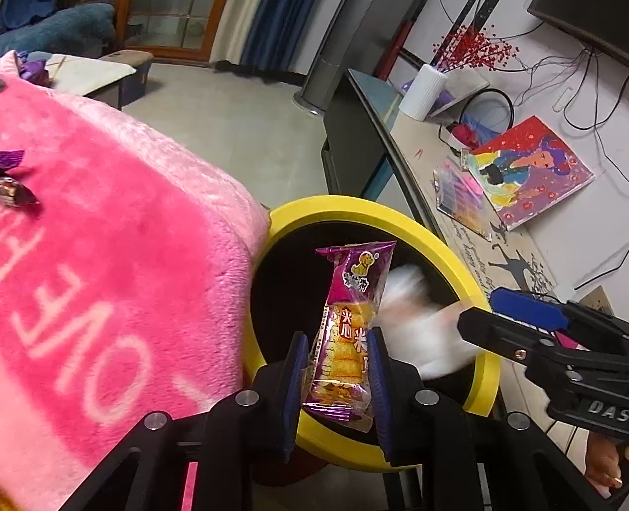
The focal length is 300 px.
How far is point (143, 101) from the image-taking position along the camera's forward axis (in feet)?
4.099

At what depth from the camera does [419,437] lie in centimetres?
6.2

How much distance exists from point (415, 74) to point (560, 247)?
47.68 inches

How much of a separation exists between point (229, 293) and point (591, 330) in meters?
0.223

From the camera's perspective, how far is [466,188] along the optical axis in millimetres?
605

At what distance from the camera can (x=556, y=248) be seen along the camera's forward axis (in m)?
0.602

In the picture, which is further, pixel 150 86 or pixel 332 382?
pixel 150 86

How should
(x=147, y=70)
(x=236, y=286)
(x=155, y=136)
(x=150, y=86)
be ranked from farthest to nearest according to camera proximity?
1. (x=150, y=86)
2. (x=147, y=70)
3. (x=155, y=136)
4. (x=236, y=286)

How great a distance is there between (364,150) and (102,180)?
2.561 feet

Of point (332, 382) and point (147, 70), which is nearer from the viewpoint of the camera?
point (332, 382)

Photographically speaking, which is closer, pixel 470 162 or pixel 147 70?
pixel 470 162

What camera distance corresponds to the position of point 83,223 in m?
0.146

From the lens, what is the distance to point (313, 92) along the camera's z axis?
1.624 m

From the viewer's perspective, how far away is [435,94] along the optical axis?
84.2 centimetres

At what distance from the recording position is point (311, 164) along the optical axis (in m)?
1.319

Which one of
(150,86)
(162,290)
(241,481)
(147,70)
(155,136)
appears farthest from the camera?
(150,86)

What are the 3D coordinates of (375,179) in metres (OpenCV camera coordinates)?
(0.161, -0.206, 0.784)

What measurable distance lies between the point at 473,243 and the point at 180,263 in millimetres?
535

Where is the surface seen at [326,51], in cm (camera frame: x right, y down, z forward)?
(4.8, -116.6, 144.9)

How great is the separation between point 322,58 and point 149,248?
69.08 inches

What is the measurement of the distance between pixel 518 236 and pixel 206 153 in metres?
1.137

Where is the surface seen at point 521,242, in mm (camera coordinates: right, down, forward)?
(520, -39, 634)

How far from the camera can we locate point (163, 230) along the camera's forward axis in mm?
162
